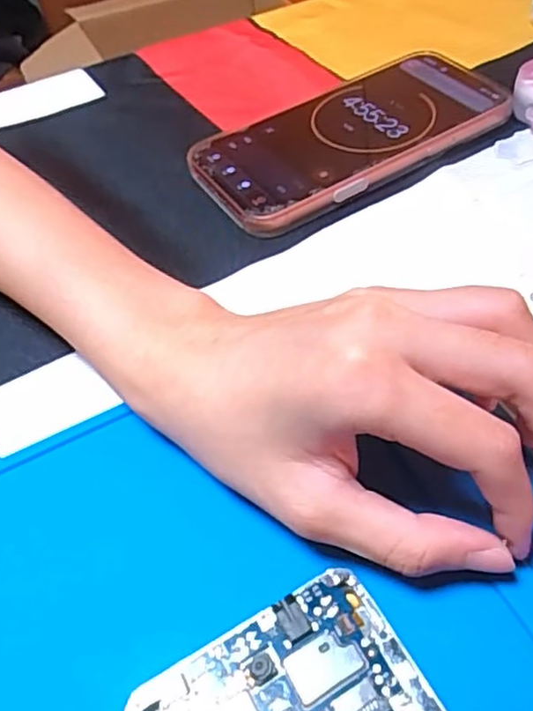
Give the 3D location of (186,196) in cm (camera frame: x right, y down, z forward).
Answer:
(-4.0, -8.2, 34.2)

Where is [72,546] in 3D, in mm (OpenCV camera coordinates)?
(-63, 63, 226)

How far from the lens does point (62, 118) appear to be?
1.368 ft

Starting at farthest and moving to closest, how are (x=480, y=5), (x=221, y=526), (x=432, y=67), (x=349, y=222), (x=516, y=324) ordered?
(x=480, y=5)
(x=432, y=67)
(x=349, y=222)
(x=221, y=526)
(x=516, y=324)

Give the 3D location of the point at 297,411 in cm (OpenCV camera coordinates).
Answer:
(0.9, 1.5, 17.6)

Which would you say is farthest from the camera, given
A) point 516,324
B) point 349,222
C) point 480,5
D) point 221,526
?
point 480,5

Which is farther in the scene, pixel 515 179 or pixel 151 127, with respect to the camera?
pixel 151 127

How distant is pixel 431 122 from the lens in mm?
328

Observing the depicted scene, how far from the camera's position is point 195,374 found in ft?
0.682

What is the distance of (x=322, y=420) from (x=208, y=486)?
6.9 centimetres

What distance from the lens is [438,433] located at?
0.161 meters

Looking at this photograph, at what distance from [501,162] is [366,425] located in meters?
0.218

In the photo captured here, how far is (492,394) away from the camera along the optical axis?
17.2 centimetres

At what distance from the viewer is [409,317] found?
17.6 centimetres

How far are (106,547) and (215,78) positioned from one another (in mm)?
312

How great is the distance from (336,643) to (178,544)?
64mm

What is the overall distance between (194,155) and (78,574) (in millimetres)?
216

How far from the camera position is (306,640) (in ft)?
0.589

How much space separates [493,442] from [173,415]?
0.332 feet

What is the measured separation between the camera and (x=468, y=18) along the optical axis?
1.453ft

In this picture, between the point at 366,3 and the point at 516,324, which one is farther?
the point at 366,3

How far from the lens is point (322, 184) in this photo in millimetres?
311

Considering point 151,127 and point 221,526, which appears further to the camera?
point 151,127
